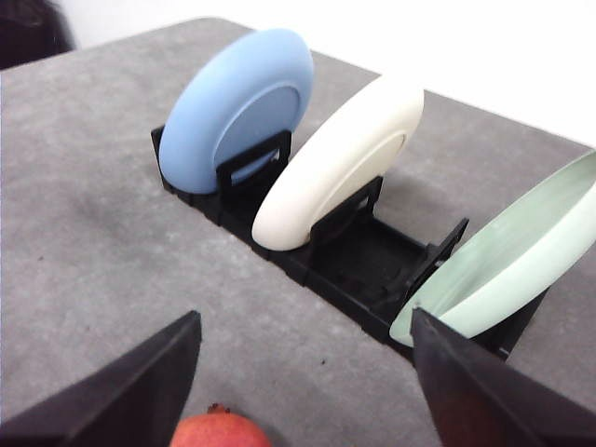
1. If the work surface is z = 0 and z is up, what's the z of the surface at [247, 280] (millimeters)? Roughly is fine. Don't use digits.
Zero millimetres.
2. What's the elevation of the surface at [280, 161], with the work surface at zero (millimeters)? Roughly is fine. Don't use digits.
Thirty-three millimetres.
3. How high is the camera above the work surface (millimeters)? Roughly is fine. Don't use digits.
Three hundred twenty millimetres.
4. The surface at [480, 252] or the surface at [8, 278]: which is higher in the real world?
The surface at [480, 252].
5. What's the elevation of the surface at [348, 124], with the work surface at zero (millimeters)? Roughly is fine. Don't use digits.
One hundred seventy-seven millimetres.
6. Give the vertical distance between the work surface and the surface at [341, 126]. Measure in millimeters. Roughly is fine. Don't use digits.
One hundred seventy-six millimetres.
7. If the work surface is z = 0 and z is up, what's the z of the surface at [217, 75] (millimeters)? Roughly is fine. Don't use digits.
One hundred seventy-seven millimetres.
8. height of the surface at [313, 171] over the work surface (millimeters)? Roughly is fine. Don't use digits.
One hundred forty-eight millimetres.
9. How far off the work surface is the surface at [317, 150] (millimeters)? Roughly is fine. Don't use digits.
One hundred sixty-two millimetres.
